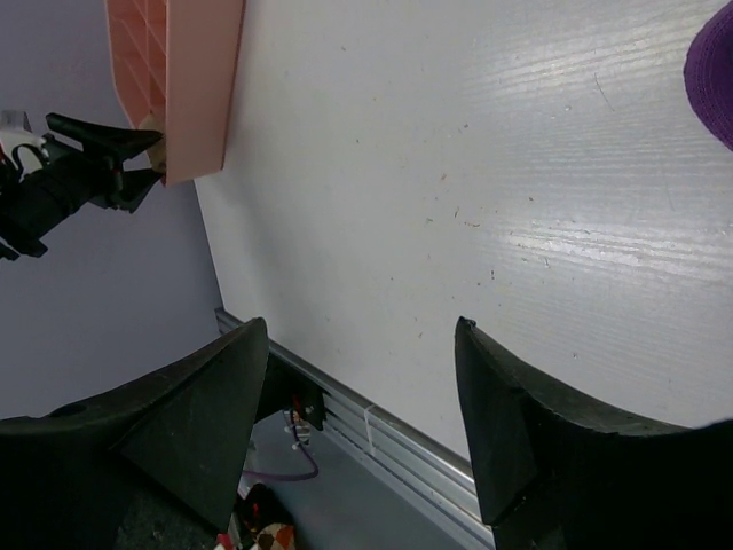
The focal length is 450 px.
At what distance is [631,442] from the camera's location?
0.044 m

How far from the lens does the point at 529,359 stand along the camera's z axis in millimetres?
312

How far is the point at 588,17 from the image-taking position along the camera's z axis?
22.2cm

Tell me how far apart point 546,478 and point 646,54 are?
21.8 centimetres

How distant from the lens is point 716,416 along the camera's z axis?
22.6 cm

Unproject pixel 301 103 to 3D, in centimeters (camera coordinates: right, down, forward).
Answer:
(-7.4, -17.0, 45.1)

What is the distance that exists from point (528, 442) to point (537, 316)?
9.34 inches

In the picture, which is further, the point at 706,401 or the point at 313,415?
the point at 313,415

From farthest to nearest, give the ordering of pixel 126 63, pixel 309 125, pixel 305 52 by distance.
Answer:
1. pixel 126 63
2. pixel 309 125
3. pixel 305 52

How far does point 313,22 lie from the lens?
399 mm

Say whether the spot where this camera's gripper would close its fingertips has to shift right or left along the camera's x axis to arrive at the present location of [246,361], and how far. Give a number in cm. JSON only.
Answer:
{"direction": "left", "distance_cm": 3.0}

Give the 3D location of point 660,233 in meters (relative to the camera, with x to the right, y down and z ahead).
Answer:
(0.143, -0.020, 0.223)

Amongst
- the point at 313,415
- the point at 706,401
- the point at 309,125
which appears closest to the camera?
the point at 706,401

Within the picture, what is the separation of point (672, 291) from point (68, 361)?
87.1 cm

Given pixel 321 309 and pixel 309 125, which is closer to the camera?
pixel 309 125

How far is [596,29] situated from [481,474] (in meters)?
0.220

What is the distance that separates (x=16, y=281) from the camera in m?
0.697

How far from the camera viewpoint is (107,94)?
727mm

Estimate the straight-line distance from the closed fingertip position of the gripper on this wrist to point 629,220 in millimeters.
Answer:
168

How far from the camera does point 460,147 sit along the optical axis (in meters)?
0.308

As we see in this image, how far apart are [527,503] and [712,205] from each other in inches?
7.64

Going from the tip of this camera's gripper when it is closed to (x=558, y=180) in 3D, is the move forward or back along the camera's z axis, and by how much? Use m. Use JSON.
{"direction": "forward", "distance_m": 0.110}

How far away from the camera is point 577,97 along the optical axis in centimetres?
23.7

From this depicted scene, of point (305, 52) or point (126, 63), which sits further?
point (126, 63)

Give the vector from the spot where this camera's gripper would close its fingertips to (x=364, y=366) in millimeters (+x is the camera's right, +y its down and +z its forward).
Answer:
(-7, 85, 348)

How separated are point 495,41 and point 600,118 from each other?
0.265 feet

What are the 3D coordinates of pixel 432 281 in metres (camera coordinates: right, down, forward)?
(0.047, 0.007, 0.371)
